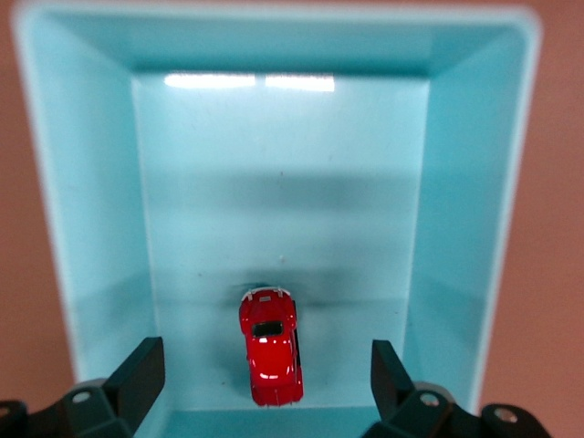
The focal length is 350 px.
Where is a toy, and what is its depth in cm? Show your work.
Pixel: (271, 347)
Edge pixels: (265, 287), (276, 405)
Size in pixels = √((276 − 265)² + (405 − 287)²) = 119 px
Actual size ≈ 9.5 cm
Distance from the camera = focal length × actual size / size in pixels = 350 × 9.5 / 119 = 27.9 cm
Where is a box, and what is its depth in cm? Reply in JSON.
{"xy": [92, 182], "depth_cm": 21.0}
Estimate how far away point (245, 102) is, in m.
0.263
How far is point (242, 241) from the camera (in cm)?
28.9
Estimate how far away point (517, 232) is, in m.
0.299
